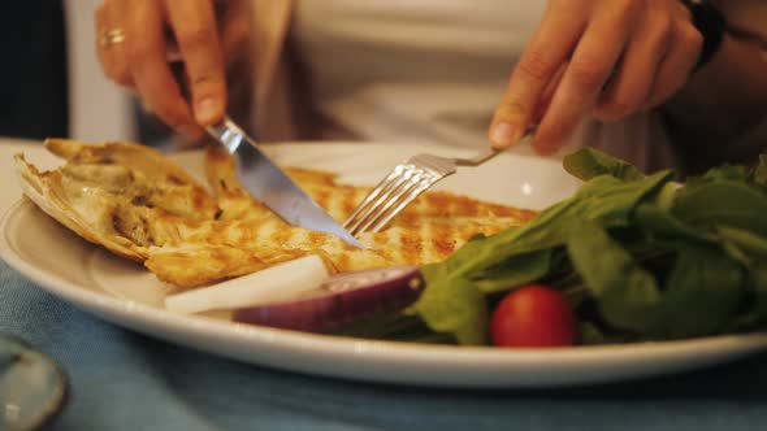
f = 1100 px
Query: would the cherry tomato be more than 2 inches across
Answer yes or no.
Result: no
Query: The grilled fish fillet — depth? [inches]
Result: 18.8 inches
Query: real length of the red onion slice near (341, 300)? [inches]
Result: 2.4 inches
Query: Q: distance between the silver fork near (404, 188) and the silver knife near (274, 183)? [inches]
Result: 2.4 inches
